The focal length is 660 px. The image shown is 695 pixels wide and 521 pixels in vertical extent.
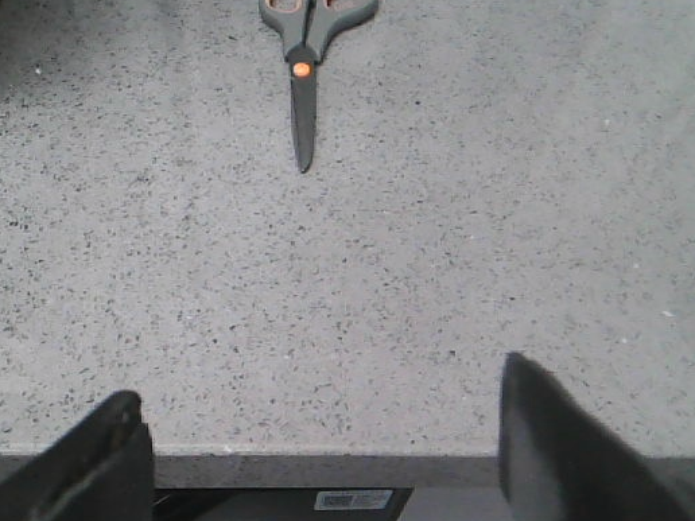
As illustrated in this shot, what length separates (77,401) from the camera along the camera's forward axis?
0.858ft

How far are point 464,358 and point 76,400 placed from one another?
16.3 cm

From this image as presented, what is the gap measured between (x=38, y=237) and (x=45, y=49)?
0.148 meters

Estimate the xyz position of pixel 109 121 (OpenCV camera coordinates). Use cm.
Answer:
(-13.1, -7.6, 36.0)

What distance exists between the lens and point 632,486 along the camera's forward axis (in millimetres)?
80

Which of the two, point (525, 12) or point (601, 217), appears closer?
point (601, 217)

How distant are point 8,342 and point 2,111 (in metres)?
0.149

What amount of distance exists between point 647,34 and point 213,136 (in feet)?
1.035

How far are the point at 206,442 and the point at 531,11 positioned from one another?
14.87 inches

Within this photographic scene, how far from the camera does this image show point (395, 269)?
0.320m

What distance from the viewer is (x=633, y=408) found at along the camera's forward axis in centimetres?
29.1

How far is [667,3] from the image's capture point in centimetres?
50.3

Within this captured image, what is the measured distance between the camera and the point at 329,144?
0.369m

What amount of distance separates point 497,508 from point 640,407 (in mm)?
78

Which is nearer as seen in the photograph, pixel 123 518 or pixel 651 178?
pixel 123 518

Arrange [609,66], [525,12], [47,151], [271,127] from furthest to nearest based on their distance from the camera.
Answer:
[525,12], [609,66], [271,127], [47,151]

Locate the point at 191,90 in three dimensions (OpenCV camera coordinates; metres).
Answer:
(-0.091, -0.099, 0.383)

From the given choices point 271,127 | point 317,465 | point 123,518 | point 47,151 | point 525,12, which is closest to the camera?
point 123,518

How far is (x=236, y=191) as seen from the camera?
1.113ft

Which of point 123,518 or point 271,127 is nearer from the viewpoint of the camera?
point 123,518

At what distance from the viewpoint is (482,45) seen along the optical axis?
1.460 ft

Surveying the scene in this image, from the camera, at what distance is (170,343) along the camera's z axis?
0.282 m

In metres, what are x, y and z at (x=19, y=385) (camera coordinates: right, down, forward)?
(-0.131, 0.050, 0.262)
